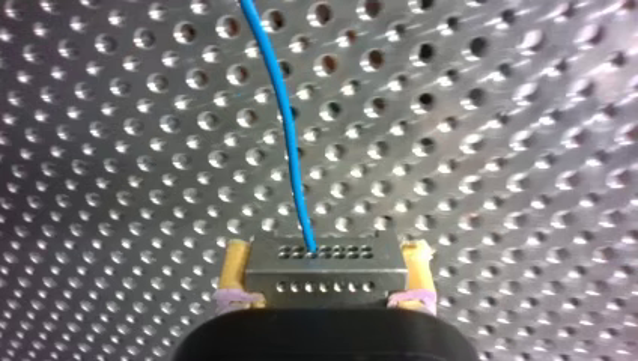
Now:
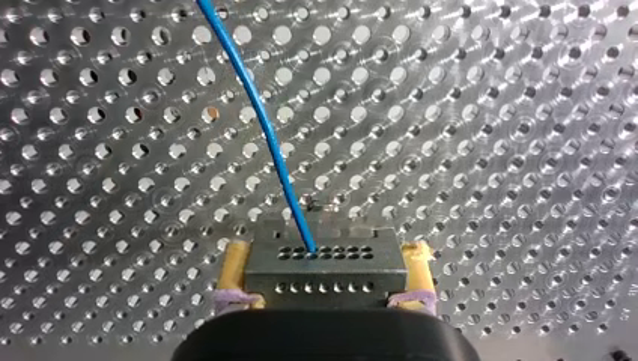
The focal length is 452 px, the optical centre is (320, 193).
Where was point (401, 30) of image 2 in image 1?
out of view
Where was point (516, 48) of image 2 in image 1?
out of view
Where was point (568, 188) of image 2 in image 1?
out of view
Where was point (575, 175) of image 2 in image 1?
out of view
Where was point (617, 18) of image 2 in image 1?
out of view
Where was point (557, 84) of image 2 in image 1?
out of view
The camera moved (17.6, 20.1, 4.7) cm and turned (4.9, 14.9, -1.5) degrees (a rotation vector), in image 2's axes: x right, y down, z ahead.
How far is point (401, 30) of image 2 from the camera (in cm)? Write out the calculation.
In image 1: out of view, so can't triangulate
Estimated depth ≈ 23.9 cm
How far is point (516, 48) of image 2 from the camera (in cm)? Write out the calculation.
In image 1: out of view, so can't triangulate
Estimated depth ≈ 24.7 cm
